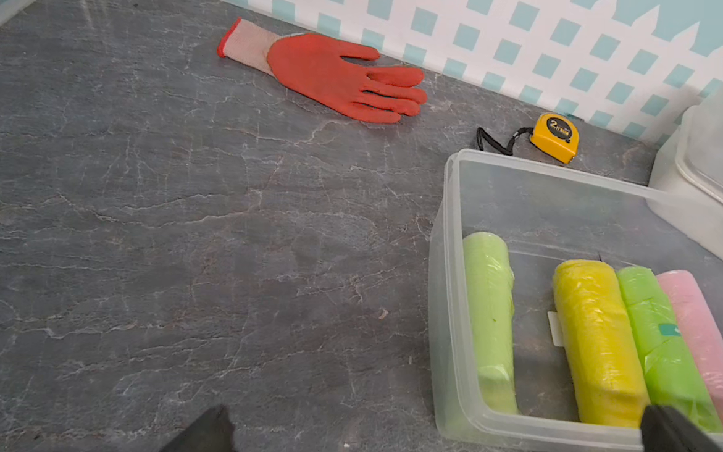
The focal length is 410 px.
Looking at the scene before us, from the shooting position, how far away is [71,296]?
1.031 feet

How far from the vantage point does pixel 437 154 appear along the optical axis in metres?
0.453

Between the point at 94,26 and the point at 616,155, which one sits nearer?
the point at 94,26

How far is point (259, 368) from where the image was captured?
0.306 metres

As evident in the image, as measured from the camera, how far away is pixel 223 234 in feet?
1.169

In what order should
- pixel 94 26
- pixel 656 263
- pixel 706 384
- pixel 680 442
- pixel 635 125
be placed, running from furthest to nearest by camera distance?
pixel 635 125 → pixel 94 26 → pixel 656 263 → pixel 706 384 → pixel 680 442

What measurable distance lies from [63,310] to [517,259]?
1.154 ft

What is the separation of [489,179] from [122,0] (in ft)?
1.443

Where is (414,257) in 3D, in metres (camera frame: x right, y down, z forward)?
(0.050, 0.026, 0.374)

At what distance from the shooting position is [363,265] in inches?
14.23

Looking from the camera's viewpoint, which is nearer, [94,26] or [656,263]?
[656,263]

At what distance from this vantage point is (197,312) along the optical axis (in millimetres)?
321

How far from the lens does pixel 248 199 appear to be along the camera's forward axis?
37.8cm

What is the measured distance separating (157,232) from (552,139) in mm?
417

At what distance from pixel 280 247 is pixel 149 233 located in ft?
0.311

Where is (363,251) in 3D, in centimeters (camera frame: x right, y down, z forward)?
(0.5, 1.9, 36.9)

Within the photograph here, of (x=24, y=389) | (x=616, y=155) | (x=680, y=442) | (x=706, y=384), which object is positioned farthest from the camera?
(x=616, y=155)

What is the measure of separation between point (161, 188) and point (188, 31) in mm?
206

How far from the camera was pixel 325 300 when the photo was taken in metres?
0.339

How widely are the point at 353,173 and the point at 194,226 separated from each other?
0.145 metres

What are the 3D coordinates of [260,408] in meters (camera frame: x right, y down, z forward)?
(-0.062, 0.110, 0.293)

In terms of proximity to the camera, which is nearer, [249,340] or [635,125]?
[249,340]

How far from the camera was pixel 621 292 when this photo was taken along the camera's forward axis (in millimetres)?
346
